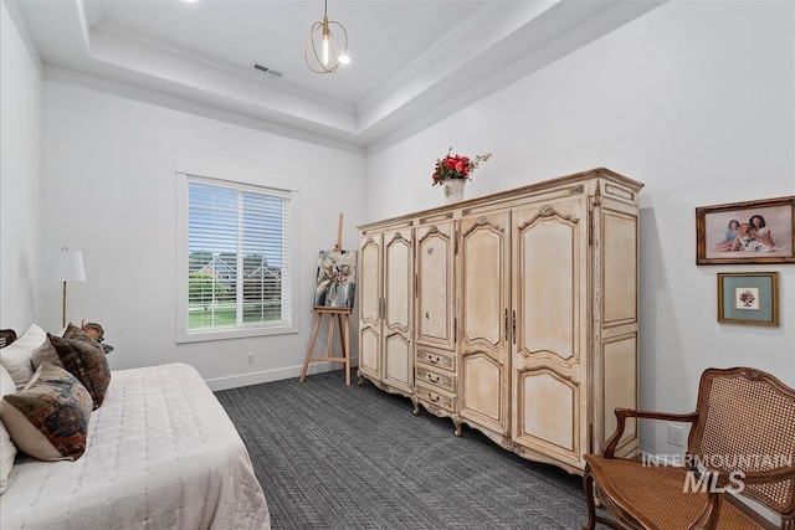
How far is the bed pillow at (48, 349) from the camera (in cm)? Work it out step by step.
Edges: (59, 336), (34, 369)
True span ≈ 22.9 cm
Span in pixels = √((59 - 34)² + (369 - 336)²) = 41 px
Focal length ≈ 360 px
Depth = focal length · true span / span in pixels = 360 · 22.9 / 41 = 201.1 cm
